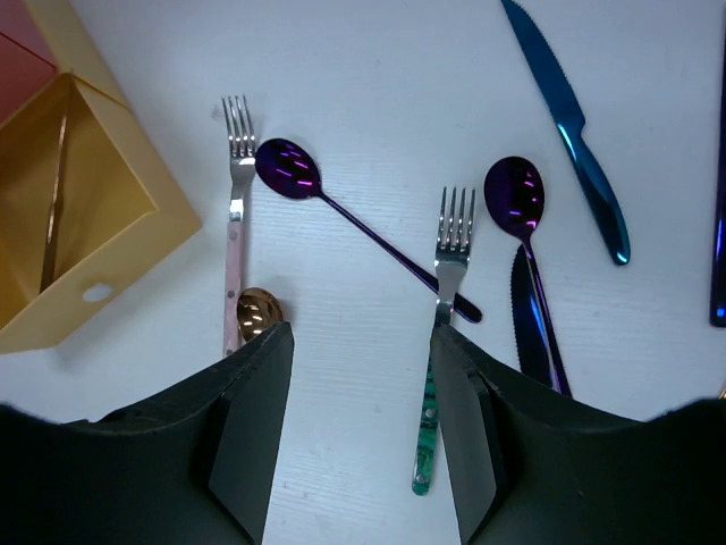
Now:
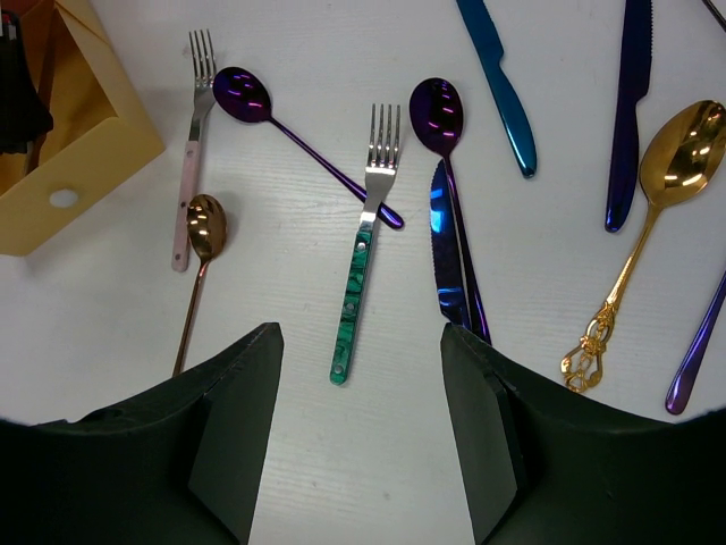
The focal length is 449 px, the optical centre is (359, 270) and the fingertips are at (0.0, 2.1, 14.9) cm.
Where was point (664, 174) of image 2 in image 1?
out of view
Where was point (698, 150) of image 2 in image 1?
out of view
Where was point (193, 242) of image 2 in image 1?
[247, 340]
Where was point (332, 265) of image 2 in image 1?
[405, 361]
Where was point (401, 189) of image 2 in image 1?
[476, 276]
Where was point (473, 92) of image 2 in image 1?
[552, 167]
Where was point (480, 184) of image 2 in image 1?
[566, 272]
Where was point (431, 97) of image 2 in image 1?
[512, 182]
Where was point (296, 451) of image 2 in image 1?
out of view
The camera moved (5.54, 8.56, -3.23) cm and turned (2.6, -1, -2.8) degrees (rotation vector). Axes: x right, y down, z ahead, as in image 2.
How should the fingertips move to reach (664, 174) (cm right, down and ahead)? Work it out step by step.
Same point in image 1: out of view, so can't triangulate
Depth ≈ 28.6 cm
Right of the camera ≈ 19.7 cm
Down from the camera ≈ -6.2 cm
From the fingertips = (right, down, depth) - fingertips = (19.7, -6.2, 28.6) - (0.0, 2.1, 14.9) = (19.7, -8.3, 13.7) cm
Between the fingers? no
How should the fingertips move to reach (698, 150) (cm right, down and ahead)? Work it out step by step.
Same point in image 1: out of view, so can't triangulate
Depth ≈ 27.4 cm
Right of the camera ≈ 21.0 cm
Down from the camera ≈ -7.5 cm
From the fingertips = (right, down, depth) - fingertips = (21.0, -7.5, 27.4) - (0.0, 2.1, 14.9) = (21.0, -9.6, 12.5) cm
Between the fingers? no
